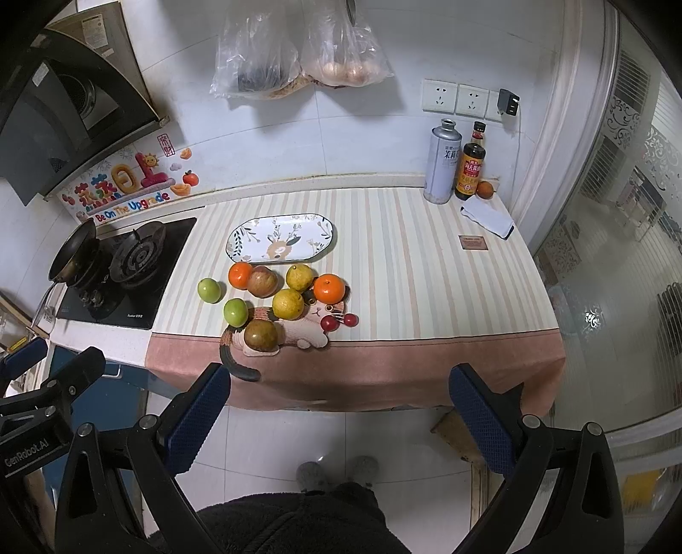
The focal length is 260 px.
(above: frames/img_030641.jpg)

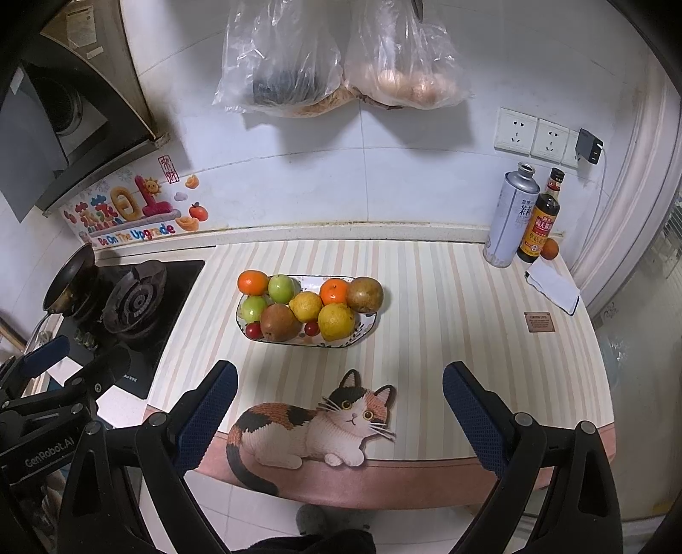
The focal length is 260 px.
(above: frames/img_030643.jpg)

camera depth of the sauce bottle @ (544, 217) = 42.7 centimetres
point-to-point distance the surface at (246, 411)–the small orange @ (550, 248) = 75.9 centimetres
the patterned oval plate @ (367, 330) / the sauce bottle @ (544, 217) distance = 45.4 centimetres
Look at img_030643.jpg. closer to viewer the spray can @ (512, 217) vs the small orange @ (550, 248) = the spray can
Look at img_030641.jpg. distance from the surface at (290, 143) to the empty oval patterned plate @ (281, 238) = 26.9 centimetres
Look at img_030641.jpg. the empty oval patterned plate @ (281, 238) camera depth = 65.3 centimetres
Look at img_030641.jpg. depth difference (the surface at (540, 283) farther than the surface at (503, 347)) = 6.9 centimetres
